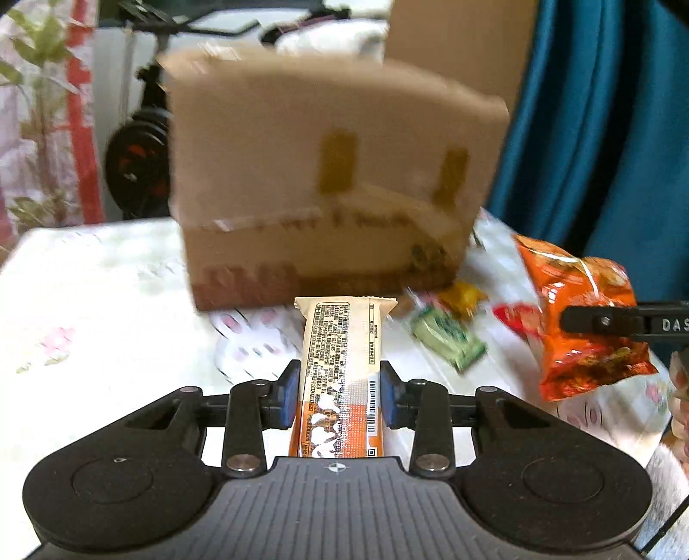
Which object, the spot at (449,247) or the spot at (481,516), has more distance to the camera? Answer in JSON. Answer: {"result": "spot at (449,247)"}
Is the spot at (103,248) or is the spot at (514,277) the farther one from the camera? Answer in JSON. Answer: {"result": "spot at (514,277)"}
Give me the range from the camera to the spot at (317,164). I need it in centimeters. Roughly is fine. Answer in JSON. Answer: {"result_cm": 22}
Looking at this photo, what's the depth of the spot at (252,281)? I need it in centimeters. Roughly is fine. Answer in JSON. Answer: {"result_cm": 27}
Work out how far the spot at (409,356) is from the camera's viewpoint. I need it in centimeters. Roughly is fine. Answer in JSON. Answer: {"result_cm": 27}
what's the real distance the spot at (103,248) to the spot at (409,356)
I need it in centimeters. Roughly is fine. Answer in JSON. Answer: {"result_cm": 39}
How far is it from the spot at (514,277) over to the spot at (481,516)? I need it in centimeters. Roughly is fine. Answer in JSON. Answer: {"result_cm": 43}
